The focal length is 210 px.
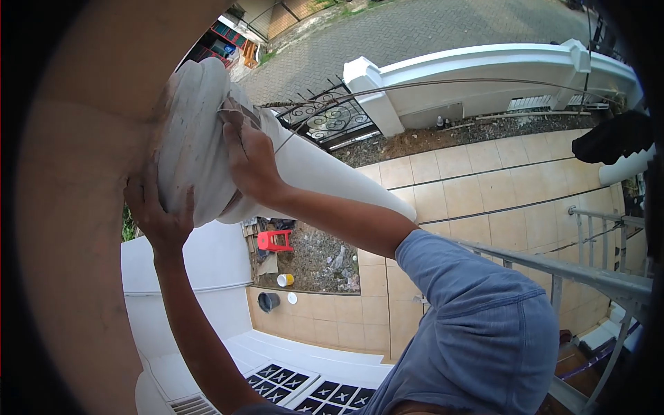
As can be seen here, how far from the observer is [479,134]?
2226 millimetres

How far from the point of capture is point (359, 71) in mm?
1546

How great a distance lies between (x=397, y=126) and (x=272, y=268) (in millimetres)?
3016

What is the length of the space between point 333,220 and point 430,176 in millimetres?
2331

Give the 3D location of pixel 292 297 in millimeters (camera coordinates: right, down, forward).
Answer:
(-757, 1453, 3166)

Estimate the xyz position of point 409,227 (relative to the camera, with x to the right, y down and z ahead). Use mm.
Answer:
(114, 32, 331)

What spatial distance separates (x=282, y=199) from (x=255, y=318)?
13.503ft

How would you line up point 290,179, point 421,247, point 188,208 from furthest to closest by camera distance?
point 290,179, point 421,247, point 188,208

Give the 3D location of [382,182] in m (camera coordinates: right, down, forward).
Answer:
(0.555, -0.327, 2.643)

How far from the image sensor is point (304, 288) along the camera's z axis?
329.2 cm

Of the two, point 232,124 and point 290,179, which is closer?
point 232,124

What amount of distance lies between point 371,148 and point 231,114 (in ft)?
9.24

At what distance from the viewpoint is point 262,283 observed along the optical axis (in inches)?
143.03

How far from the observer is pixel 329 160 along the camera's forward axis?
627 mm

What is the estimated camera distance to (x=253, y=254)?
3.88m

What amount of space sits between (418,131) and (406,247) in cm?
261.1

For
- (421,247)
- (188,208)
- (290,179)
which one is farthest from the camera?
(290,179)

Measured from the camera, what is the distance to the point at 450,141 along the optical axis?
2356mm

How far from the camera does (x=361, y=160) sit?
2.95 metres

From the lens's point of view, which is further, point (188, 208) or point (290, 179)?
point (290, 179)

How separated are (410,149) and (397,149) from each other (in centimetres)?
17.9

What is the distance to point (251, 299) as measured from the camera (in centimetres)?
365.6
